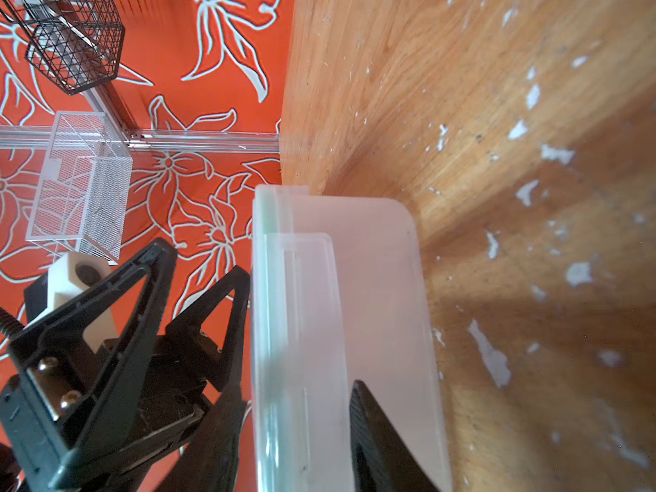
[request] Between the point at (513,132) and the point at (344,121), what's the distance?
A) 6 centimeters
B) 10 centimeters
C) 4 centimeters
D) 16 centimeters
[reply] D
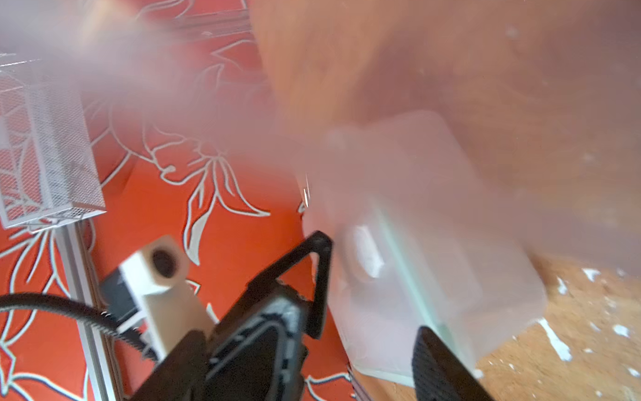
[request] Between the point at (632,19) and the point at (536,321), what's the distance?
A) 7 centimeters
B) 13 centimeters
C) 25 centimeters
D) 4 centimeters
[reply] B
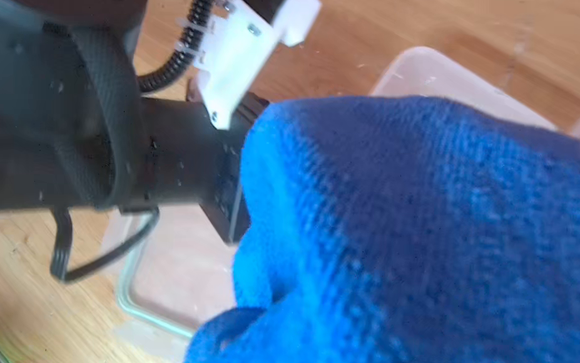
[request] Between the point at (171,189) and the point at (159,269), what's the distance?
A) 48 centimeters
B) 22 centimeters
[reply] B
